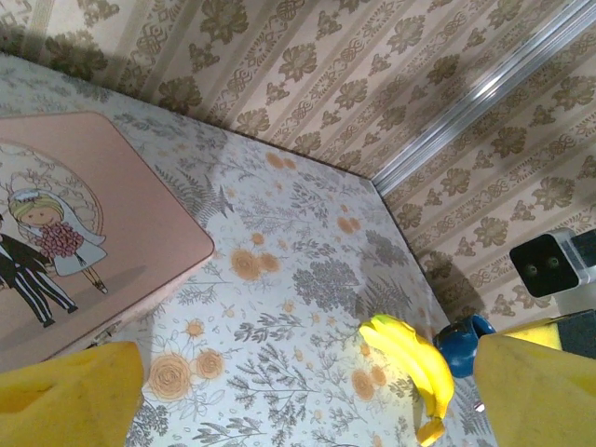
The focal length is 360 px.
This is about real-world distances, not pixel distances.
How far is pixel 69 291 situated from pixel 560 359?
0.26 m

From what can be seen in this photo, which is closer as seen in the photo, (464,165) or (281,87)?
(281,87)

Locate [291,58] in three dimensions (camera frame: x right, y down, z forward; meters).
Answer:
(-0.016, -0.264, 0.575)

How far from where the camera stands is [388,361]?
53.8cm

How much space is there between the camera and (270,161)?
662 mm

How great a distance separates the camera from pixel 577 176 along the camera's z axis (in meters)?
0.67

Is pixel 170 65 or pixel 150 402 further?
pixel 170 65

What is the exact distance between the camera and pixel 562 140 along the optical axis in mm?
692

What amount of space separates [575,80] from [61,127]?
0.84m

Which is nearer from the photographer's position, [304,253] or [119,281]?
[119,281]

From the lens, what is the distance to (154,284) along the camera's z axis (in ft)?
0.89

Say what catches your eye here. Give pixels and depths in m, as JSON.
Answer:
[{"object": "pink box", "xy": [102, 177], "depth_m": 0.297}]

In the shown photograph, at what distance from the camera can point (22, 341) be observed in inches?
7.81

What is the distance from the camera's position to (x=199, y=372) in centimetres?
34.4

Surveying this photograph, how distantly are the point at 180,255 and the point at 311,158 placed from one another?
54.3cm

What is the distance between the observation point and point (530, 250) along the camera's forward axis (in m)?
0.27

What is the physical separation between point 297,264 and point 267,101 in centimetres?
29.2

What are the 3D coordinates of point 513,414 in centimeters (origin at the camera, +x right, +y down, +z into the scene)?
(4.6, 4.2, 7.8)
